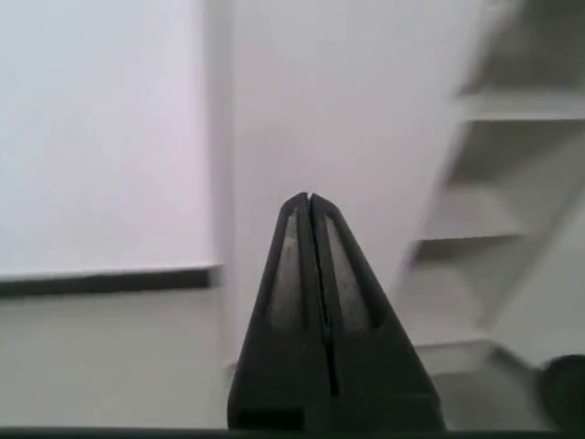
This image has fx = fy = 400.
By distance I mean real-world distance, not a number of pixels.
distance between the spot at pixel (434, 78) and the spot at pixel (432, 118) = 0.04 m
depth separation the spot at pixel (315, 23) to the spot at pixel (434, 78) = 0.05 m
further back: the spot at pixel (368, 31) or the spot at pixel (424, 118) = the spot at pixel (424, 118)
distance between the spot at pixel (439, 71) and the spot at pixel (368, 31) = 0.08 m
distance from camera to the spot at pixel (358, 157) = 0.36 m
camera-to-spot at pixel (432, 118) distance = 0.36 m
